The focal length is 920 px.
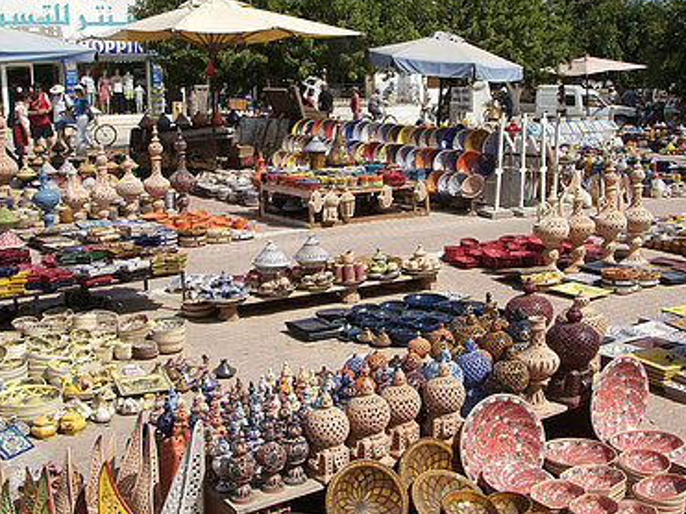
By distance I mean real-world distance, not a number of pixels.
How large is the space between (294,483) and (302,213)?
9.44 m

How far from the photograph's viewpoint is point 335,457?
4723 mm

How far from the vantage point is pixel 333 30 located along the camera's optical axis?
56.8 ft

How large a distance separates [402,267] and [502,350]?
3817mm

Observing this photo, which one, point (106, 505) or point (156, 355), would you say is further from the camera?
point (156, 355)

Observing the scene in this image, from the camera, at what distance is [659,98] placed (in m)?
37.5

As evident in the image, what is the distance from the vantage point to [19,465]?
5697mm

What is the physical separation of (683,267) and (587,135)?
23.2 ft

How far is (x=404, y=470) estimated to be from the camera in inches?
191

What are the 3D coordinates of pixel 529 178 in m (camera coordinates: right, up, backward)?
(2.92, 1.23, -14.18)

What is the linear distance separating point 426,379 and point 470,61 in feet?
39.7

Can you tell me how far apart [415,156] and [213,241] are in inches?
174

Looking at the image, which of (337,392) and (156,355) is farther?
(156,355)

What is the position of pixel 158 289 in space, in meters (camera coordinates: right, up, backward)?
(-1.95, -0.35, -9.85)

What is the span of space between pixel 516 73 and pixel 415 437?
13.3 m

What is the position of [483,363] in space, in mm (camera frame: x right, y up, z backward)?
(870, -658, -5610)

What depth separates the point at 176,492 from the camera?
4.43m

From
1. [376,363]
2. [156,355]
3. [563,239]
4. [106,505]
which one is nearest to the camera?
[106,505]

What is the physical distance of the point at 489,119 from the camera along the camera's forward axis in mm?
18622

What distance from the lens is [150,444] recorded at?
453cm

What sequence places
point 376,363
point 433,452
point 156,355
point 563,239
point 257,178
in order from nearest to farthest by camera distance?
point 433,452
point 376,363
point 156,355
point 563,239
point 257,178

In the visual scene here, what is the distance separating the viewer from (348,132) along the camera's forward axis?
1740 centimetres
